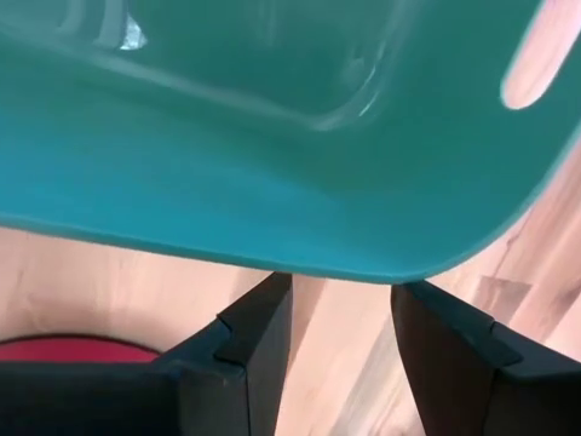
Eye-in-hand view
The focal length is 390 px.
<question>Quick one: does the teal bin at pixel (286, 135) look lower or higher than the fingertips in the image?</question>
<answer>The teal bin at pixel (286, 135) is higher in the image.</answer>
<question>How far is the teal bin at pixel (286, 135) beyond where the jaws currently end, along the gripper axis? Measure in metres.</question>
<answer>0.048 metres ahead.</answer>
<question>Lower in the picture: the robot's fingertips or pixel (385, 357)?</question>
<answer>In the picture, pixel (385, 357) appears lower than the robot's fingertips.</answer>
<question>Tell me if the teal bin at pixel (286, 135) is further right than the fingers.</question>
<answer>No.</answer>
